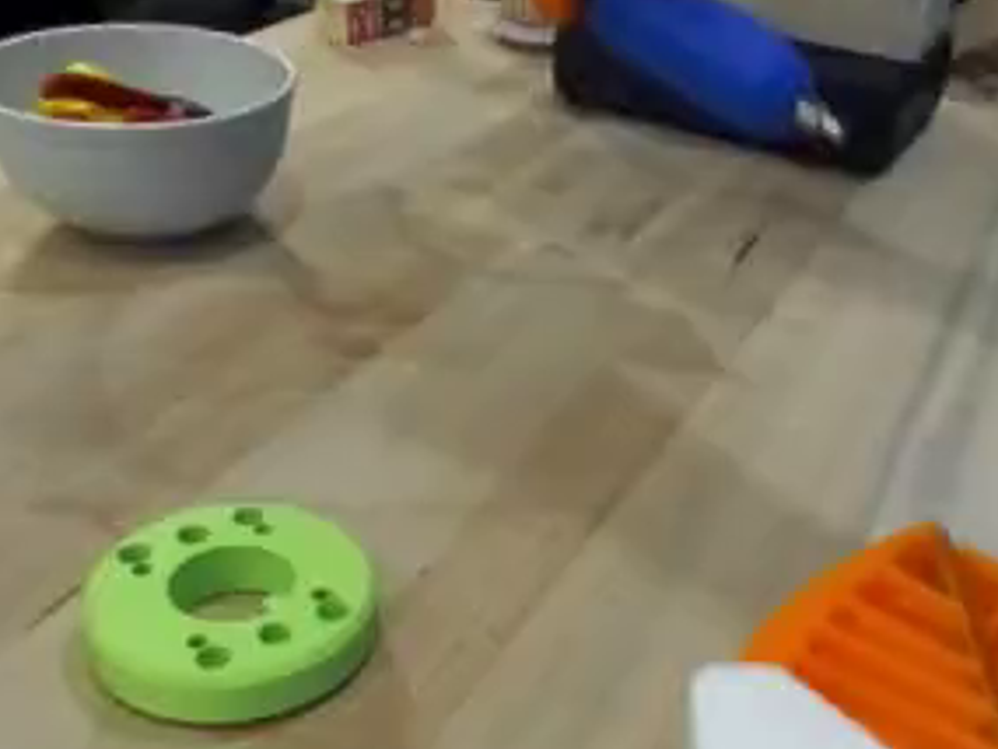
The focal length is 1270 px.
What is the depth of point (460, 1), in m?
1.031
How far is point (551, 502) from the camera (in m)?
0.482
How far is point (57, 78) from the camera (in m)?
0.610
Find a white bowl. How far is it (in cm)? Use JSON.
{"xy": [138, 180], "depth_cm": 57.2}
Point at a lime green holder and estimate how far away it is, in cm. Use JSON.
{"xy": [232, 593], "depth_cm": 41.7}
